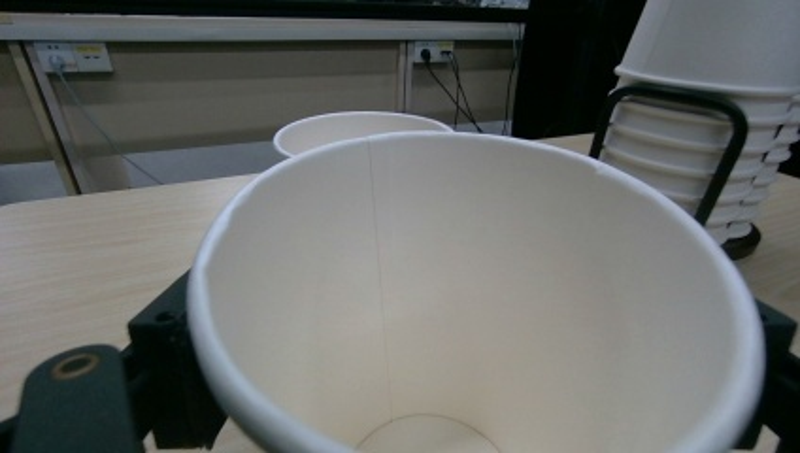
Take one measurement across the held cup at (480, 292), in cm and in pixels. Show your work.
Actual size: about 9.2 cm
Edge pixels: (189, 292), (748, 292)
Size in pixels = 748 - 189 = 559 px
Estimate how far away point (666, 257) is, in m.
0.083
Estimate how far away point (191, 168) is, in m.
1.637
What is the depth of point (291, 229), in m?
0.098
